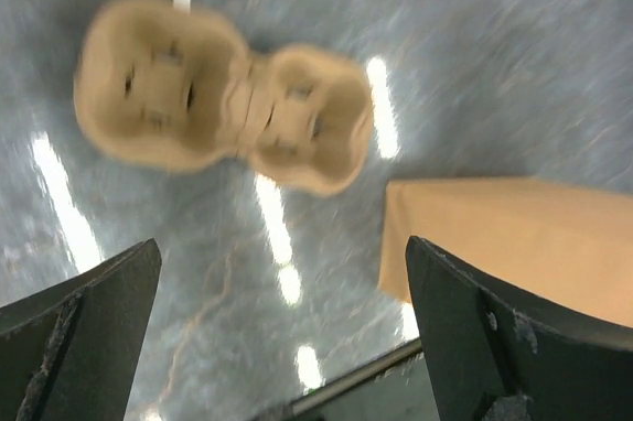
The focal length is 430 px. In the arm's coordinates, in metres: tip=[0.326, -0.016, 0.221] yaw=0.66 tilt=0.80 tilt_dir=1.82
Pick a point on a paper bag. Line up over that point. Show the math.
Paper bag: pixel (553, 239)
Going straight down, the gripper lands at: (184, 178)
Error right in the picture ≈ 0.196 m
Error up in the picture ≈ -0.029 m
Picture right, in the arm's axes = (cos(yaw), sin(yaw)) = (cos(0.66), sin(0.66)) = (0.790, 0.613)
Picture up, in the arm's axes = (-sin(yaw), cos(yaw)) = (-0.613, 0.790)
Move = error right * picture right + error up * picture up = 0.196 * (0.790, 0.613) + (-0.029) * (-0.613, 0.790) = (0.173, 0.097) m
Target = tip + move = (0.326, -0.016) + (0.173, 0.097) = (0.499, 0.081) m
Length of the move = sqrt(0.173^2 + 0.097^2) = 0.198 m
Lined up before the move (within 0.02 m)? 0.198 >= 0.02, so no
